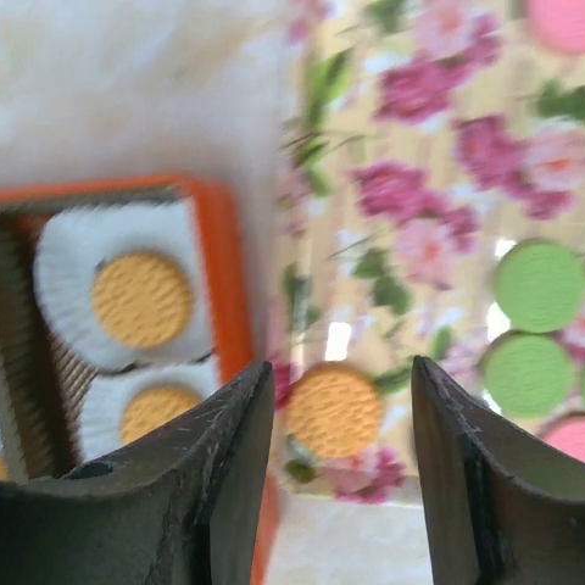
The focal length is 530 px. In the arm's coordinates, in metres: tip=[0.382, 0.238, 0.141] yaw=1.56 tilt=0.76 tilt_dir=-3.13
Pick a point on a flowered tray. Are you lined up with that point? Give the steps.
Flowered tray: pixel (458, 128)
Where the gripper would land if lowered vertically: (353, 311)
Error right in the image ≈ 0.050 m
Error up in the image ≈ 0.090 m
Image right, in the arm's axes = (cos(yaw), sin(yaw)) = (cos(1.56), sin(1.56)) = (0.011, 1.000)
Image up, in the arm's axes = (-sin(yaw), cos(yaw)) = (-1.000, 0.011)
Move = error right × image right + error up × image up = 0.050 × (0.011, 1.000) + 0.090 × (-1.000, 0.011) = (-0.089, 0.051) m
Target = tip + move = (0.382, 0.238) + (-0.089, 0.051) = (0.293, 0.289) m
Length of the move = √((-0.089)² + 0.051²) = 0.103 m
Lined up (within 0.02 m)? 0.103 ≥ 0.02, so no
